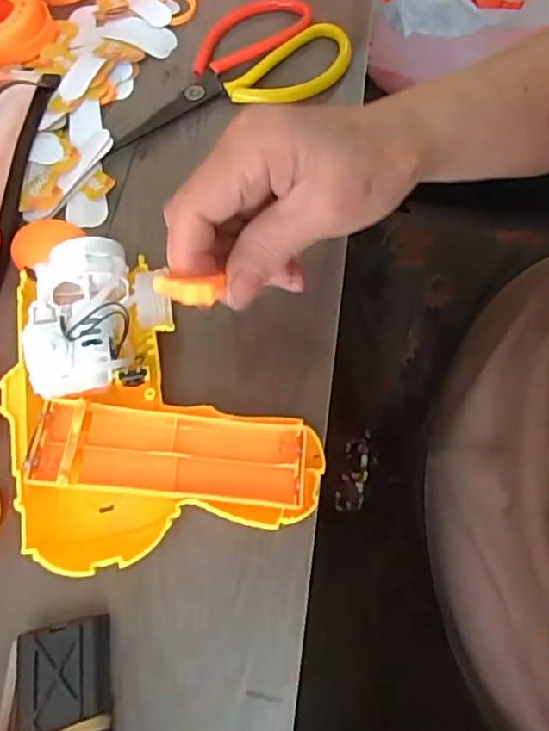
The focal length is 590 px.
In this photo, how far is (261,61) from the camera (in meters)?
0.347

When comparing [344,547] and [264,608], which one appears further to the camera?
[344,547]

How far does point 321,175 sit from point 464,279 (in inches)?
10.00

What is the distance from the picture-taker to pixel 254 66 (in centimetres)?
34.3

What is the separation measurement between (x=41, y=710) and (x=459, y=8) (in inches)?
20.35

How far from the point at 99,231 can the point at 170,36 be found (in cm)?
15.0

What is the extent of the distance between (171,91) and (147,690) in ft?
1.015

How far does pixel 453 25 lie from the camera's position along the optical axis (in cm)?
44.9

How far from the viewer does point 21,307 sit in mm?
277

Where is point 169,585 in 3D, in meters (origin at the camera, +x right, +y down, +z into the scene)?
(-0.044, 0.086, 0.279)

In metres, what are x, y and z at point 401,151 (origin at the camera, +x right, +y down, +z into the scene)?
(0.050, -0.086, 0.218)

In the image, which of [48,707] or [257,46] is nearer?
[48,707]

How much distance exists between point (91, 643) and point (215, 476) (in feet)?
0.242

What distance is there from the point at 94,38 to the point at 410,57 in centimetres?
35.8

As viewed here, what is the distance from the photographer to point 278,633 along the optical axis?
0.269m

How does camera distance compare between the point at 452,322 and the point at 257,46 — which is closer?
the point at 257,46

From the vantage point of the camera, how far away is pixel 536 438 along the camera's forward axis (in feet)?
0.965

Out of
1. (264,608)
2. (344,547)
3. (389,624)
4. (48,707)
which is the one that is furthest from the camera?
(344,547)

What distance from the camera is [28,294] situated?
0.913ft

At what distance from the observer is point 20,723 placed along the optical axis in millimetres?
250

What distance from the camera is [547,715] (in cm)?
30.4

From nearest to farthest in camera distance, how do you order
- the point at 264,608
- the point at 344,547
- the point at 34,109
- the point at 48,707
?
1. the point at 48,707
2. the point at 264,608
3. the point at 34,109
4. the point at 344,547

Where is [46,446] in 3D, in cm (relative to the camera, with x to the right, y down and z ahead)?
(-9.4, 2.9, 26.0)
